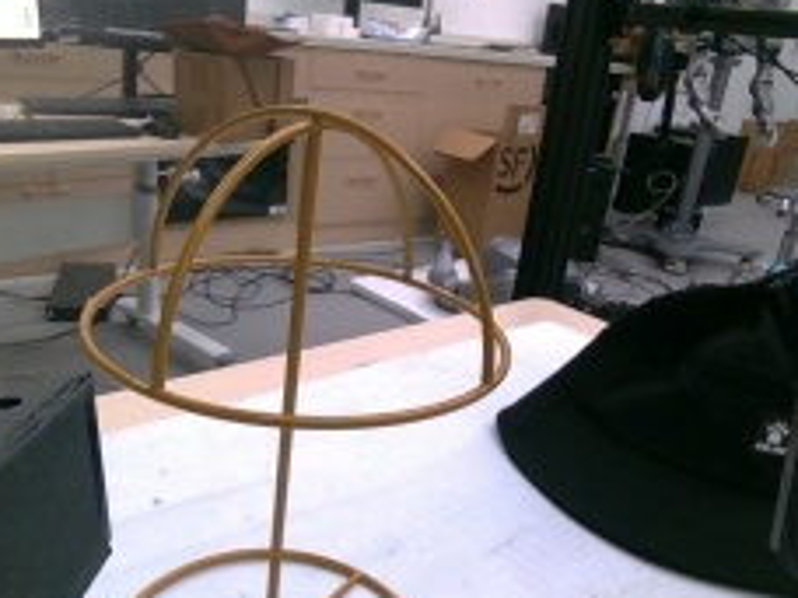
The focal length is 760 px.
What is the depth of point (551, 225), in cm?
166.5
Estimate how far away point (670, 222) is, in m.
3.669
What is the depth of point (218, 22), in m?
1.732
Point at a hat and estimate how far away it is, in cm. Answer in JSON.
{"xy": [645, 435], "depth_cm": 53.7}
